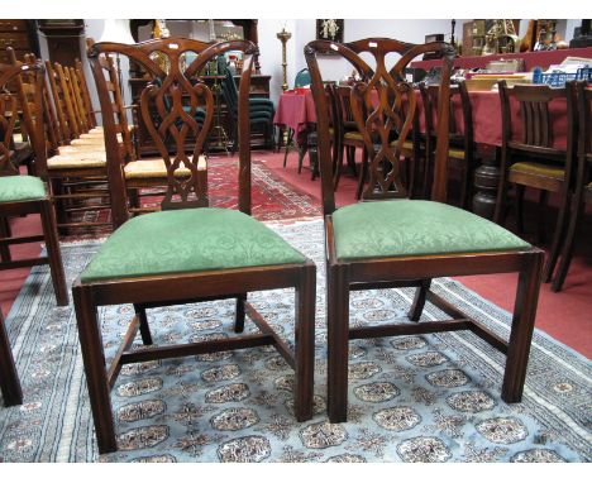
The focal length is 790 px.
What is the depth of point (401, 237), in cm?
180.8
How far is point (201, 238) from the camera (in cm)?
177.8
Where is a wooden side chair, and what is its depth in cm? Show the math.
Position in the image: (186, 235)
Edges: (114, 448), (175, 38)
Apparent size = √((175 - 114)² + (448 - 38)²) = 415 px
Actual size ≈ 93.1 cm
Distance from the camera = focal length · actual size / apparent size = 790 · 93.1 / 415 = 177.2 cm
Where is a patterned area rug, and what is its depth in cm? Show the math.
Position in the image: (227, 195)
Edges: (75, 215), (313, 197)
Apparent size = √((313 - 75)² + (215 - 197)²) = 239 px
Actual size ≈ 124.4 cm
Distance from the camera = focal length · actual size / apparent size = 790 · 124.4 / 239 = 411.2 cm
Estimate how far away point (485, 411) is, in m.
1.91
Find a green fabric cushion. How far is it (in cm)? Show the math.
Position in the image: (187, 244)
Edges: (94, 257), (301, 254)
Apparent size = √((301 - 94)² + (257 - 254)²) = 207 px
Actual size ≈ 46.6 cm
Distance from the camera = focal length · actual size / apparent size = 790 · 46.6 / 207 = 177.8 cm
